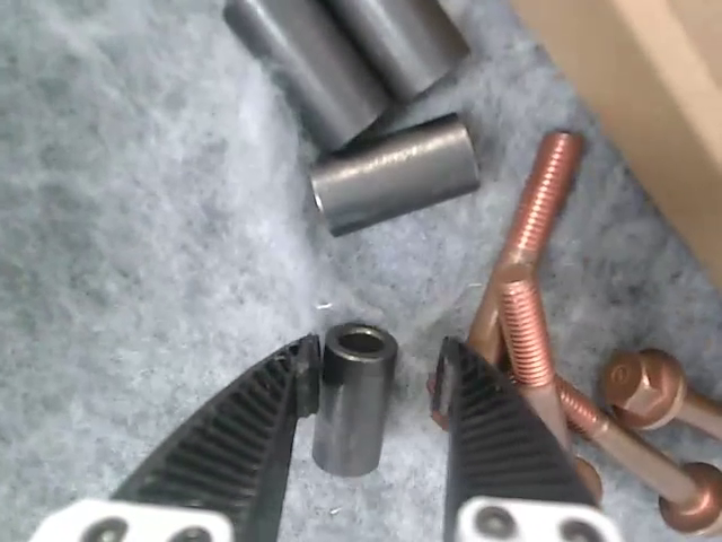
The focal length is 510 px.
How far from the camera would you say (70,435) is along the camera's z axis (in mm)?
142

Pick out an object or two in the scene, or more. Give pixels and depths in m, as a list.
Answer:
- short dark sleeve (352,398): 0.121 m

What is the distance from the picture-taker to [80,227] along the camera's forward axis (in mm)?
128

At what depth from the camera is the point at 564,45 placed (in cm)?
10.8

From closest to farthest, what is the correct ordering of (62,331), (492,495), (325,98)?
(492,495) < (325,98) < (62,331)

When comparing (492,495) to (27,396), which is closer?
(492,495)

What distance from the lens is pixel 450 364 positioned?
0.379 feet

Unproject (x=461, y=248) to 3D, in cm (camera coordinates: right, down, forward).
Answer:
(2.3, -0.6, 13.2)

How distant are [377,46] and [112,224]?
0.078 meters

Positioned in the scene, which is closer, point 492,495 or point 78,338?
point 492,495

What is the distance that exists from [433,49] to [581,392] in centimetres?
9.6

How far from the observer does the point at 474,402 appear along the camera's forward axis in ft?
0.338

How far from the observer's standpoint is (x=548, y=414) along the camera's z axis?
0.126 meters

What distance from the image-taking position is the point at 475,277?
13.3 cm

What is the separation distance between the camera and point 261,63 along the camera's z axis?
0.108 metres

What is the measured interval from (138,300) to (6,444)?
0.196ft

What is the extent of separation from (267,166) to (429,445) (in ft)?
0.289

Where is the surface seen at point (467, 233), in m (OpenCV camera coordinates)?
(0.025, -0.010, 0.131)
